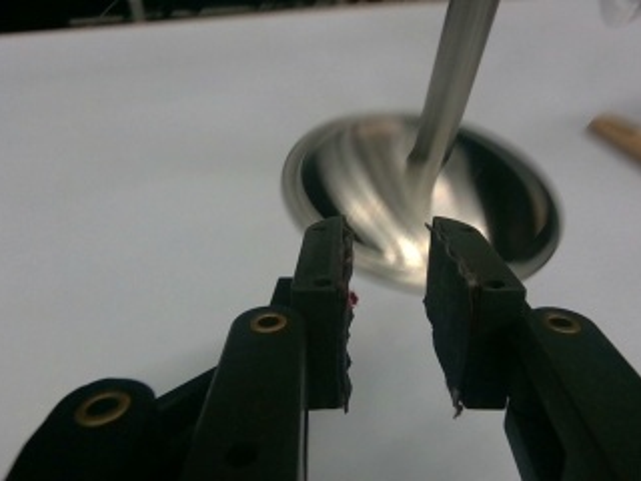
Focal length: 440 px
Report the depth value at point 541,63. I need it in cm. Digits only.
36.7
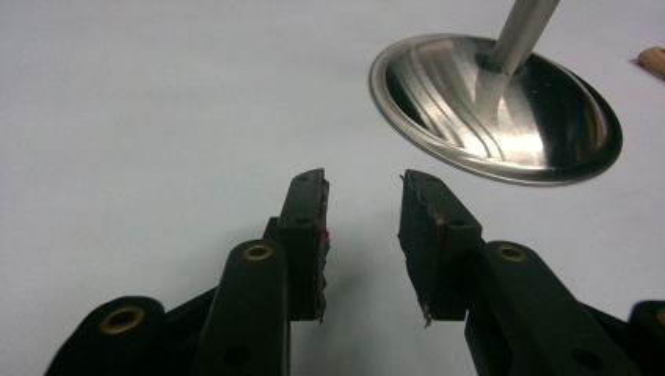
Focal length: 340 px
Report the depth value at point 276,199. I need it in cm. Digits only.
14.4
